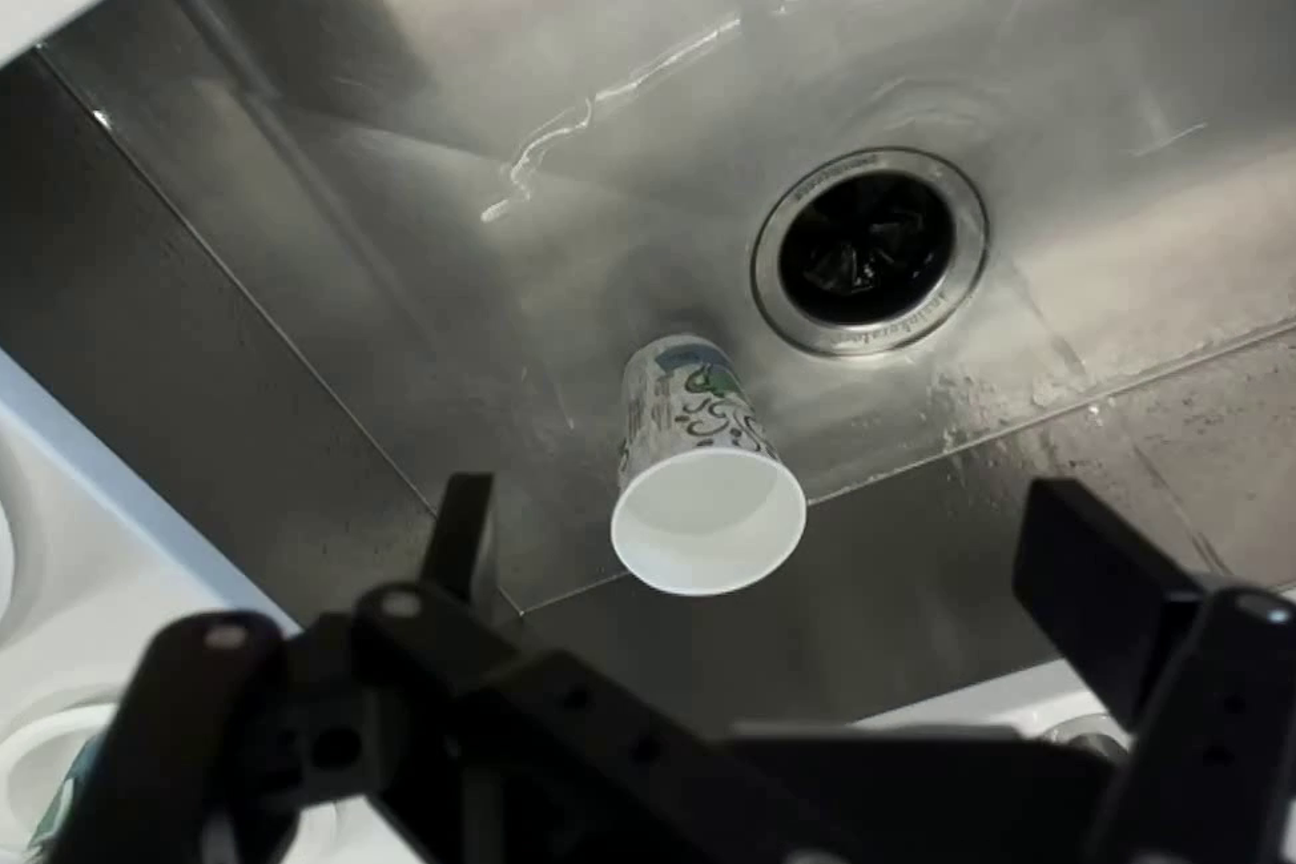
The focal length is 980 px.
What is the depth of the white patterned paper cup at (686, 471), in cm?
43.3
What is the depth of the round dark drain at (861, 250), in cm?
46.0
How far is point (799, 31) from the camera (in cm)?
41.6
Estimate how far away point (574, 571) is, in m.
0.605
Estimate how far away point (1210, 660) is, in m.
0.100
